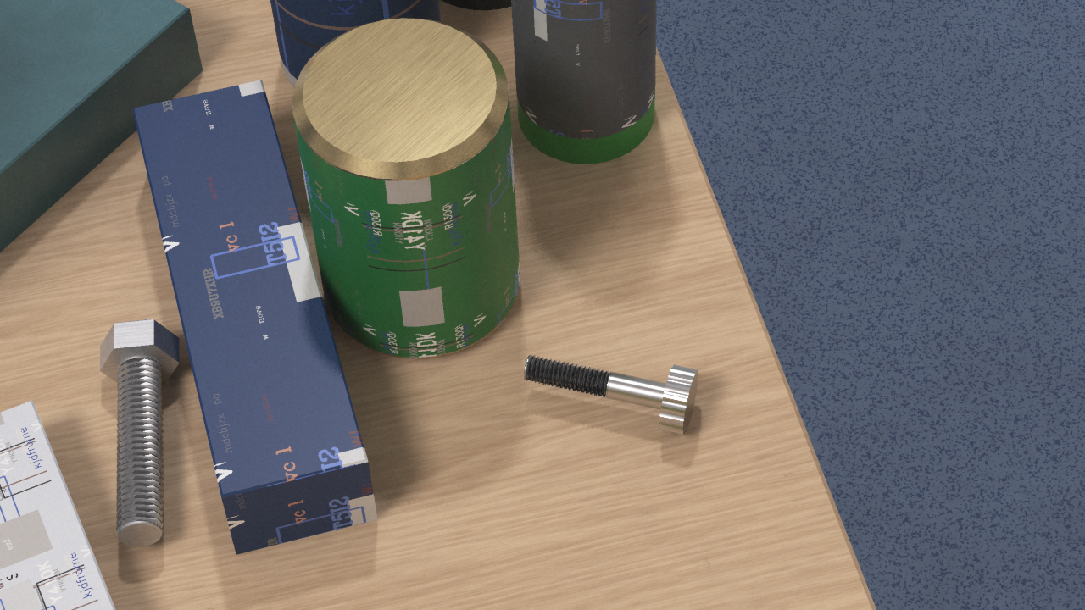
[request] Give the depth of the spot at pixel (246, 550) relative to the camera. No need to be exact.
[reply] 32 inches.
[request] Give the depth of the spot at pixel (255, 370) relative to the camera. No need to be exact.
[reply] 32 inches.
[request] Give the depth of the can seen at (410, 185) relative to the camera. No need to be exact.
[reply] 30 inches.
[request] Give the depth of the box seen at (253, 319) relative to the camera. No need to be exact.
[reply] 32 inches.
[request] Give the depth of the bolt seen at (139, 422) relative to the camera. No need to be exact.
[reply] 32 inches.
